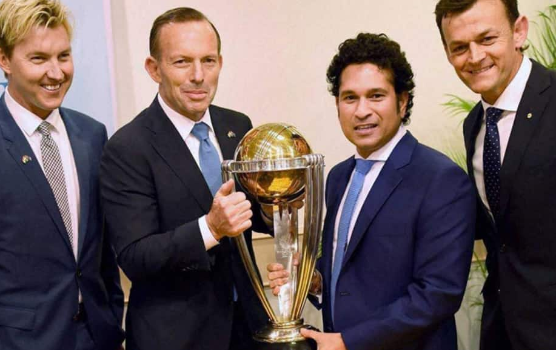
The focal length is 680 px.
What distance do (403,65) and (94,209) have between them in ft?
3.62

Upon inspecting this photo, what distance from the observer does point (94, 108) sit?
3073 millimetres

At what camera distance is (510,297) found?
6.88 feet

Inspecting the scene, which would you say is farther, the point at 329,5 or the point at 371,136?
the point at 329,5

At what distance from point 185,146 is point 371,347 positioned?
803 mm

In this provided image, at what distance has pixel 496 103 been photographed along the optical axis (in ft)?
6.99

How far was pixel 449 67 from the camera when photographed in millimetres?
3941

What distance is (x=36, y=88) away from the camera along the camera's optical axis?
6.98 feet

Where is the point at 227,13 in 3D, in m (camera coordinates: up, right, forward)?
(0.80, -0.25, 3.39)

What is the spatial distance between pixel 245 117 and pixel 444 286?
89cm

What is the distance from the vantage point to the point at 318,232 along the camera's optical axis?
199 centimetres

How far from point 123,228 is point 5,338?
0.50 metres

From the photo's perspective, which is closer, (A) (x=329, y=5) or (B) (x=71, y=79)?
(B) (x=71, y=79)

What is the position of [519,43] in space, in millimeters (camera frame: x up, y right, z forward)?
(407, 748, 2120)

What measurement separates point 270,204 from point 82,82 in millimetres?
1404

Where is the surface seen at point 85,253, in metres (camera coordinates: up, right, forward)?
(-0.25, -0.62, 2.20)

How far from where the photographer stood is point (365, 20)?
3.72 m

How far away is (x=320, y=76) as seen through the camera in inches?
142

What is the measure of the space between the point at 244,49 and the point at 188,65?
1.40 meters

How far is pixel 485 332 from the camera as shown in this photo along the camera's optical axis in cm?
226

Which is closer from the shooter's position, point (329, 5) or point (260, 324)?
point (260, 324)
